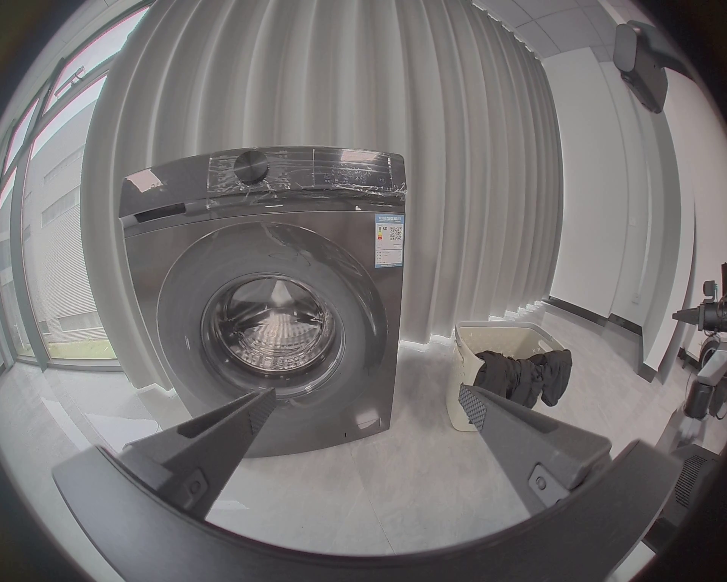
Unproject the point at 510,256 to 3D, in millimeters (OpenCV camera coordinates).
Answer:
(1105, -257, 1246)

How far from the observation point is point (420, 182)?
0.875 meters

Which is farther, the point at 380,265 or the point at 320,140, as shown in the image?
the point at 320,140

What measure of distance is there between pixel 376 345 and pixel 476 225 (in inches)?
40.91

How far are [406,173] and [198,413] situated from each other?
44.23 inches

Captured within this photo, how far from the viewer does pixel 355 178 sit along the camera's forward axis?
33.6 cm

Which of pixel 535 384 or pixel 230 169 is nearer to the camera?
pixel 230 169

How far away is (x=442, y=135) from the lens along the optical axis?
29.94 inches

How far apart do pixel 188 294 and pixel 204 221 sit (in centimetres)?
13.2

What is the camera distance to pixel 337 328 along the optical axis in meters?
0.422

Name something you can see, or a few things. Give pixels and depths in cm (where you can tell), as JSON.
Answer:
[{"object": "basket", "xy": [485, 337], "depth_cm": 70.3}, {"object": "window", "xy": [46, 251]}]

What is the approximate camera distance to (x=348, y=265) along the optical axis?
36.2 cm

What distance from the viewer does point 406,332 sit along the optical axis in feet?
3.796

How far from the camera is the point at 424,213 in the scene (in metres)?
0.917

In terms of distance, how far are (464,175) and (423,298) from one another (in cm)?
70.7

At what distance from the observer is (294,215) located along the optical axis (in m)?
0.327

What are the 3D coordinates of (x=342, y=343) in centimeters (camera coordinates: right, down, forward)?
(-4.5, 11.5, 42.4)
